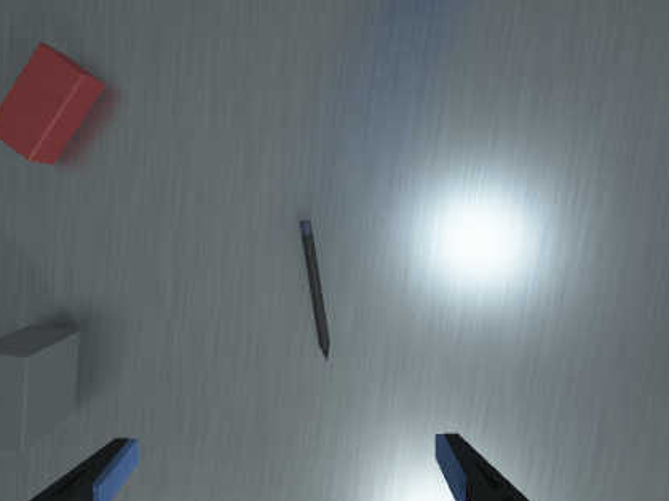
the depth at the pen at (315, 286), in inches?
Answer:
approximately 14.9 inches
the depth at the block at (45, 106), in inches?
Answer:
approximately 13.4 inches
the depth at point (225, 367), in inches?
Answer:
approximately 15.6 inches
the depth at point (475, 361), in inches?
Answer:
approximately 15.5 inches
the depth at point (593, 324), in inches?
Answer:
approximately 15.4 inches
the depth at point (80, 382), in inches?
Answer:
approximately 15.6 inches
distance from the block at (45, 106) to the pen at (315, 286), in inches?
Answer:
approximately 9.7 inches
If I'm looking through this camera, how far away is point (530, 497), in inches?
Answer:
approximately 16.0 inches
